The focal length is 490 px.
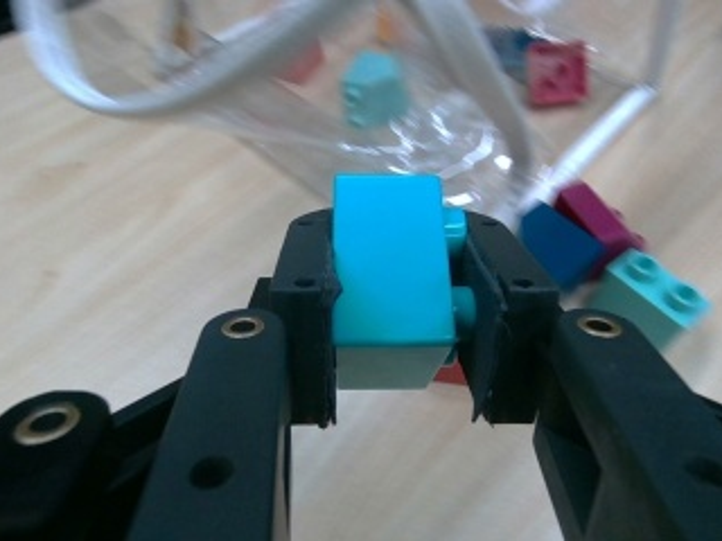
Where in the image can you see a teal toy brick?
(391, 262)

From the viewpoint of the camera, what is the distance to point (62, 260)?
0.758 feet

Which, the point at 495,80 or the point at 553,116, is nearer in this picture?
the point at 495,80

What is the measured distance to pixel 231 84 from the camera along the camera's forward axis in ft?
0.314

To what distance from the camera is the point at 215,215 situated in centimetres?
24.4

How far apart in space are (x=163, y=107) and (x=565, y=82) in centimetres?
24.7

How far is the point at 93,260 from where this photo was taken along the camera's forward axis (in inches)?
9.06

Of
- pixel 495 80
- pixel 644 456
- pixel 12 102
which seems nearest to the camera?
pixel 644 456

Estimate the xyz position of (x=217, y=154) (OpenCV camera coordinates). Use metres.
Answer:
(-0.080, -0.065, 0.272)

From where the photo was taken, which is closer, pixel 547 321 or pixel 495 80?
pixel 547 321

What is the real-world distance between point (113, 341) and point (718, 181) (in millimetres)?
295

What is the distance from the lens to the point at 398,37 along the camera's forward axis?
33.4 cm

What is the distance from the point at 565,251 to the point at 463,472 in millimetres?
88

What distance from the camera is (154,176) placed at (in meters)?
0.263

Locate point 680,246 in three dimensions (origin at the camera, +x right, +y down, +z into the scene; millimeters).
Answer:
(145, -11, 220)

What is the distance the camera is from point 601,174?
0.821ft

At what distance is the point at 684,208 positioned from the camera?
0.234 metres

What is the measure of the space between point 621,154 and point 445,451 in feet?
0.618
